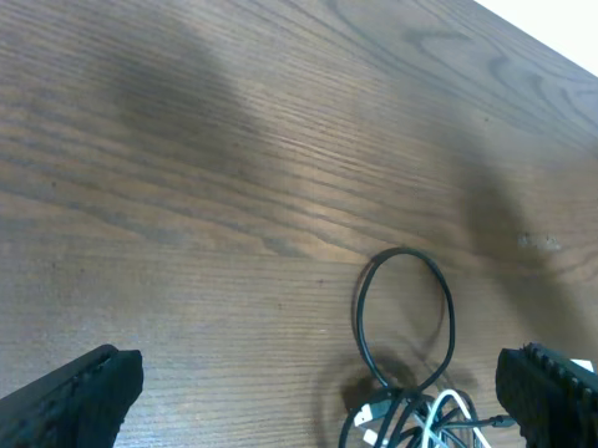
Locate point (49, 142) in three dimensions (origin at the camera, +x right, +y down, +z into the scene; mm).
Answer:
(-144, -47, 240)

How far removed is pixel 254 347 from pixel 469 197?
10.72 inches

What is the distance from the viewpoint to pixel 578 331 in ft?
1.506

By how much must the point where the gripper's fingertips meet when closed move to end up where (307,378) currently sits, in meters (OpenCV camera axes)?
(0.002, 0.075, 0.189)

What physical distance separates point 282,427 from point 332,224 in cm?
15.0

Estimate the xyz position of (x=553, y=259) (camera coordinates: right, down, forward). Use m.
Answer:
(0.304, 0.042, 0.464)

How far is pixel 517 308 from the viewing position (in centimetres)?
41.3

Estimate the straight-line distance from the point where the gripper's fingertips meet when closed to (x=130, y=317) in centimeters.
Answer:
17.8

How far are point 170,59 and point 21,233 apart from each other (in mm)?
148

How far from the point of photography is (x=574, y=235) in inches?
19.64

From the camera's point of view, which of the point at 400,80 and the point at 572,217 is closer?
the point at 400,80

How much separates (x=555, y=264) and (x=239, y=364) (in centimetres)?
39.9

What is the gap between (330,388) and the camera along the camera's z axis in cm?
29.1

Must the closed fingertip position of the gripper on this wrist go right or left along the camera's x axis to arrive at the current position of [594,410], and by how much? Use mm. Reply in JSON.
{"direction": "right", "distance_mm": 45}

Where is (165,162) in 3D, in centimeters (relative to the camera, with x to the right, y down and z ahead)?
(-8.7, -4.0, 26.9)

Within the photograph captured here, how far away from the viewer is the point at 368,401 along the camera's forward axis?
28.6cm

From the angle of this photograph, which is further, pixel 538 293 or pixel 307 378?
pixel 538 293

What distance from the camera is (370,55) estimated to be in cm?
38.4

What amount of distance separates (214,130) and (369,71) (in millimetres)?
172

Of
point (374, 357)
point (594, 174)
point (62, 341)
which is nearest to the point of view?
point (62, 341)

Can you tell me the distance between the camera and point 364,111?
365 mm

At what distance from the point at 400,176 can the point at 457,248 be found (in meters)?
0.093

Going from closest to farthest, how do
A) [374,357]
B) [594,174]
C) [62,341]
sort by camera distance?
[62,341]
[374,357]
[594,174]

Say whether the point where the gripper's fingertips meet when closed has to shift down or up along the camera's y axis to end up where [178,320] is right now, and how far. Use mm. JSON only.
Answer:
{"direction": "down", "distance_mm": 25}

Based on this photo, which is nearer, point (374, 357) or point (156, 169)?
point (156, 169)

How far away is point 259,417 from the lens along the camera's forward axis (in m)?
0.263

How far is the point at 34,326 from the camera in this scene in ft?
0.714
